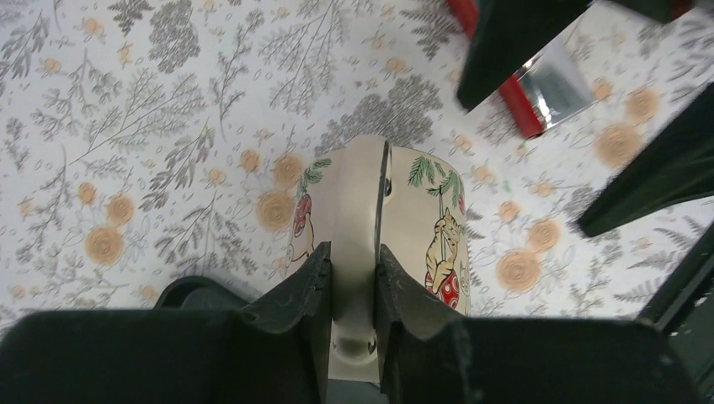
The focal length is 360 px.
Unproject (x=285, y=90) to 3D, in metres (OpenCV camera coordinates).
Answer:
(-0.071, -0.111, 0.348)

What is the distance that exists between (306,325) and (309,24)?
1.112 ft

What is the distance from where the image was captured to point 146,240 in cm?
36.2

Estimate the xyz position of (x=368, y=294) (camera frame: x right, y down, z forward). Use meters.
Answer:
(0.003, 0.029, 0.120)

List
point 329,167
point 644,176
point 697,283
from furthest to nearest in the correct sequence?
1. point 697,283
2. point 329,167
3. point 644,176

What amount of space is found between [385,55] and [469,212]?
16.8 cm

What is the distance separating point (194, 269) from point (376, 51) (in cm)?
27.7

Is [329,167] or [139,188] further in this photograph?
[139,188]

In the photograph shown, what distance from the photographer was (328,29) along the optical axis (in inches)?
13.49

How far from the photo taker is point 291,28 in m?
0.345

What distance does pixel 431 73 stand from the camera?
1.111 feet

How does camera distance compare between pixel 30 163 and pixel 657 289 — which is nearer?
pixel 657 289

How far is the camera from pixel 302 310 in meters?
0.079

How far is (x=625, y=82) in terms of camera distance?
0.328 meters

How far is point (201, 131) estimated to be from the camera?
1.162 ft

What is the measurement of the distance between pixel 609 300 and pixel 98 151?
0.520m

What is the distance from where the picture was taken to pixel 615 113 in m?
0.330

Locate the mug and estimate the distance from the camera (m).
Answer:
(425, 210), 0.173 m
